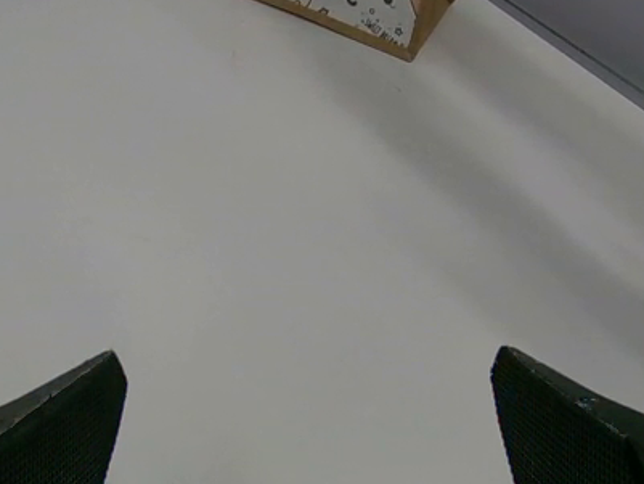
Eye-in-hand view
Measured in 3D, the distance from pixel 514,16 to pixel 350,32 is 25.0 centimeters.
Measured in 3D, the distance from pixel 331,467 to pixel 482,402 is 11.0 centimeters.
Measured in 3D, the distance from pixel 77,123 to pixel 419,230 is 28.4 centimeters.
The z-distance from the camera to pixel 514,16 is 76.9 centimeters.
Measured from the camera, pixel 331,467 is 35.5 centimeters away.
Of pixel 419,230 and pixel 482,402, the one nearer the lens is pixel 482,402.
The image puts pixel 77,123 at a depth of 50.4 centimeters.
